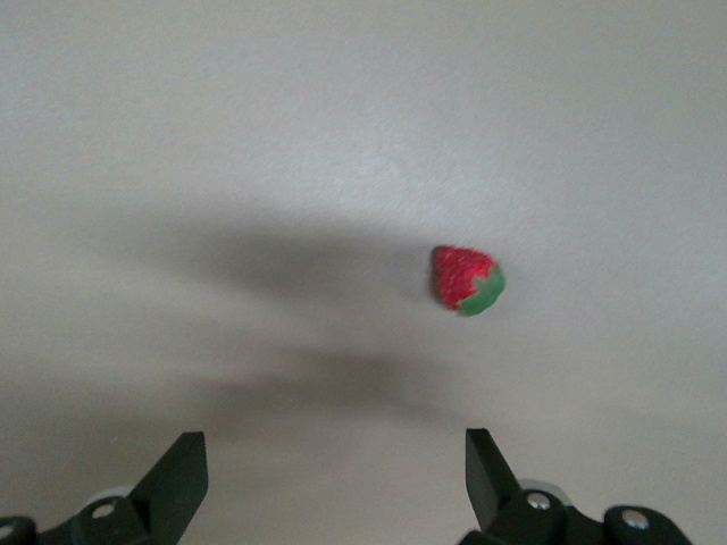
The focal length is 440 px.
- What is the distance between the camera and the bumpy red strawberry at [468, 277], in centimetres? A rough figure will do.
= 21
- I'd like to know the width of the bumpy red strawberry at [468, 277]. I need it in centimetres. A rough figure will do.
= 3
